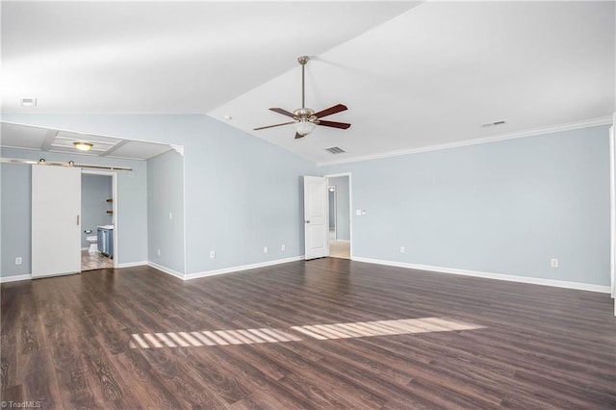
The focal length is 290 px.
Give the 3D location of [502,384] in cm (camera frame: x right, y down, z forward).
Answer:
(141, 130, 211)

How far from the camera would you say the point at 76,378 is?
224 centimetres

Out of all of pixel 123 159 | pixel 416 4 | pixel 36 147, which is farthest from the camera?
pixel 123 159

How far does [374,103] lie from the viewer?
4.52 metres

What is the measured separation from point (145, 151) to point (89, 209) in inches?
209

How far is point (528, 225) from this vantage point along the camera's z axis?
4.88 metres

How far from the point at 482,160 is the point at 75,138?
7.00m

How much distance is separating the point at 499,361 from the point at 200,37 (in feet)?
12.4

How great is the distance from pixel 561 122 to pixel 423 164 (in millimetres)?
2232

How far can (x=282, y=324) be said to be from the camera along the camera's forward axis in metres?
3.26

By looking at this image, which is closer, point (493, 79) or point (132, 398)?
point (132, 398)

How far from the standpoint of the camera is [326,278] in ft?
17.7

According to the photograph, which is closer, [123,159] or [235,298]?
[235,298]

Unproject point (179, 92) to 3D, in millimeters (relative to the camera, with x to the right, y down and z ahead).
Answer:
(-1792, -1564, 4070)

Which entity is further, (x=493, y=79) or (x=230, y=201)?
(x=230, y=201)

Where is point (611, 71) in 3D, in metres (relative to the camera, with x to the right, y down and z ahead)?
(3.33, -1.46, 3.20)

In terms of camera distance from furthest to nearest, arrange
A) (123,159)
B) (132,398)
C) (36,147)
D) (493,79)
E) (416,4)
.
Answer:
(123,159) > (36,147) > (493,79) > (416,4) > (132,398)

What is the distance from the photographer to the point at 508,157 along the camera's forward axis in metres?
5.07

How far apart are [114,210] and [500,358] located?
23.6ft

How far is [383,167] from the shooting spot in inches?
266

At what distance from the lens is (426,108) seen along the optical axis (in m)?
4.49

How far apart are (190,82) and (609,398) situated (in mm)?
4867

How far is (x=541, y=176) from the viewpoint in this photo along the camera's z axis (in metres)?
4.76
